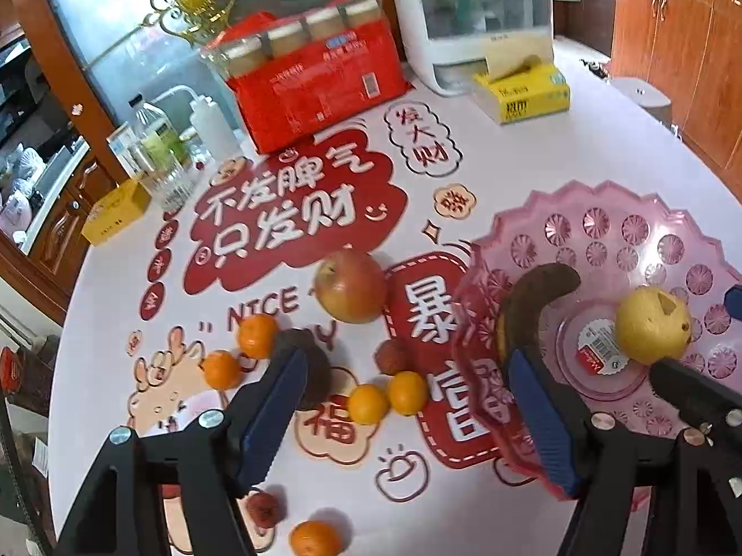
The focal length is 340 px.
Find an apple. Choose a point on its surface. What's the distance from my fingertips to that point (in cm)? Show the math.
Where the fingertips would meet: at (402, 352), depth ~ 13.1 cm
Apple: at (349, 286), depth ~ 29.1 cm
Forward = object depth - fingertip depth = 29.1 - 13.1 = 16.0 cm
Right of the fingertips ~ -4.6 cm
Down from the fingertips ~ -1.5 cm
Total distance = sqrt(forward**2 + right**2 + down**2) = sqrt(16.0**2 + (-4.6)**2 + (-1.5)**2) = 16.7 cm
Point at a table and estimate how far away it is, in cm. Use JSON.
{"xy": [600, 152], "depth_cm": 40.7}
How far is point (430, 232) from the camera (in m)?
0.375
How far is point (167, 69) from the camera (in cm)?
50.3
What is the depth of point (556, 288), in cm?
25.8
